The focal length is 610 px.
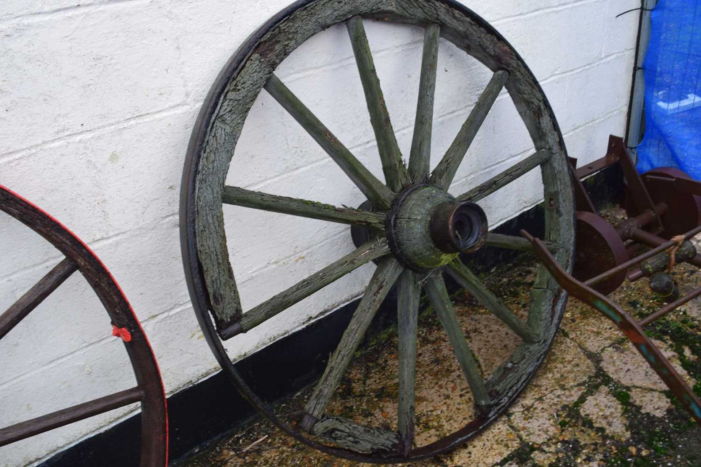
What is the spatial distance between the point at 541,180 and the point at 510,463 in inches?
57.2

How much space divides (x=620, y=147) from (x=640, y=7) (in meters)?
0.72

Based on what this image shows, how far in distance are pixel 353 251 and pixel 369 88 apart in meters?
0.51

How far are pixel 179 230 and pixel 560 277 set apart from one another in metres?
1.14

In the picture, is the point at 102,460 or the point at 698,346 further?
the point at 698,346

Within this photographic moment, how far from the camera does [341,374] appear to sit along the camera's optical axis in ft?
6.11

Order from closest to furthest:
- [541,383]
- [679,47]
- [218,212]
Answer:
[218,212]
[541,383]
[679,47]

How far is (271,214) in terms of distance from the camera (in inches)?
81.8

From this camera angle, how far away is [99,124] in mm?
1635

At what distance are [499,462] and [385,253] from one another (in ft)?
2.57

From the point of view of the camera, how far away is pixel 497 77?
7.17ft

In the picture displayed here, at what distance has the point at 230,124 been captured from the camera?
5.41 ft

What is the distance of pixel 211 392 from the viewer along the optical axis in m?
2.14

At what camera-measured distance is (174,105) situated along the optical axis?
1.74m

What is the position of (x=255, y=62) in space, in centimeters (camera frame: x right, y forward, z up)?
(-26, 167, 47)

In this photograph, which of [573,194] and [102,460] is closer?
[102,460]

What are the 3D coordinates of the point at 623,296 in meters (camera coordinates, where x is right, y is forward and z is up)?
(1.20, 2.68, -0.28)

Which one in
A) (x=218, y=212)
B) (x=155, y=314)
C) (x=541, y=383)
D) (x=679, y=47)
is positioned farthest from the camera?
(x=679, y=47)

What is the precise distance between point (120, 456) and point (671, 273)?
2.39 m

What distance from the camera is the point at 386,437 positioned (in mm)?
1873

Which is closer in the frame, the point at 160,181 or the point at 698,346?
the point at 160,181

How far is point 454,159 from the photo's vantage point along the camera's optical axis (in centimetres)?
209

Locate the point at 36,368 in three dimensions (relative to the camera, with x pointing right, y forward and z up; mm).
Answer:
(-911, 1770, -392)
